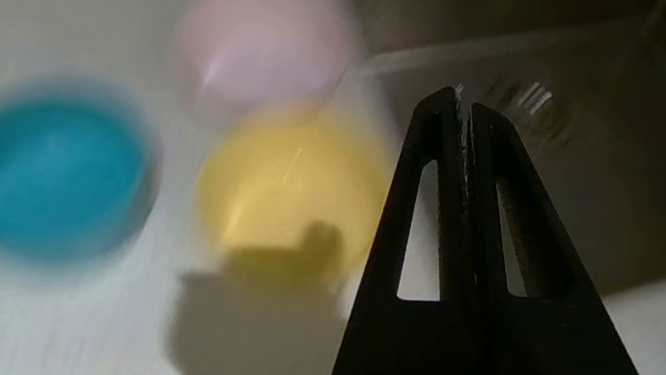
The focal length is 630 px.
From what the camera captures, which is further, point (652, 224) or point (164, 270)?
point (652, 224)

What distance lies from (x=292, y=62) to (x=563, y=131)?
0.414 metres

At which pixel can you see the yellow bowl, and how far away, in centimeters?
(289, 189), 44.6 centimeters

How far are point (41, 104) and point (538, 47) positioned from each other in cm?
62.9

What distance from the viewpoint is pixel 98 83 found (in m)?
0.487

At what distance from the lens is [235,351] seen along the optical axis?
398 mm

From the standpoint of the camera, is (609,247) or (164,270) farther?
(609,247)

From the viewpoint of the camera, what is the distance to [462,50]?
2.610 ft

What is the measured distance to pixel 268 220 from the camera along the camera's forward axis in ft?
1.430

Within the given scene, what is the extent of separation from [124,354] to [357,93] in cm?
24.7

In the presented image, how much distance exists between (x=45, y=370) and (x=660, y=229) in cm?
63.4

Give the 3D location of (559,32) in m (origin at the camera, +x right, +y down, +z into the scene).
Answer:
(0.306, -0.209, 0.811)

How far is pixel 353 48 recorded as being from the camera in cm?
52.1

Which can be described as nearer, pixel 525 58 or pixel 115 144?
pixel 115 144

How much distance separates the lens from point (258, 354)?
39.6 cm

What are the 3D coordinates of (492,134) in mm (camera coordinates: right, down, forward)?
(28, -9, 109)

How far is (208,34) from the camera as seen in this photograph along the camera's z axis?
0.487m

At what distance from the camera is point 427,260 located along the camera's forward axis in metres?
0.429
